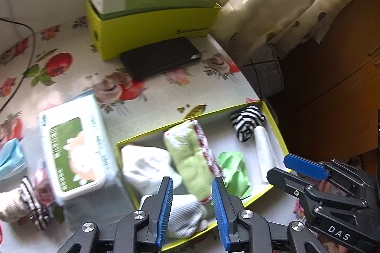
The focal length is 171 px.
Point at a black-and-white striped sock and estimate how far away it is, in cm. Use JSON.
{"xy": [247, 123], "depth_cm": 28.5}
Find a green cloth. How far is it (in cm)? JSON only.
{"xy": [234, 172], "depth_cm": 24.3}
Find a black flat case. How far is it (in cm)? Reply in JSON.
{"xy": [161, 58], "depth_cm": 30.7}
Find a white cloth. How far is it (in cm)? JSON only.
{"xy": [145, 166], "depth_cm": 20.5}
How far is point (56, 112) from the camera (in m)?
0.168
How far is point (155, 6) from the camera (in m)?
0.224
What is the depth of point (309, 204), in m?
0.106
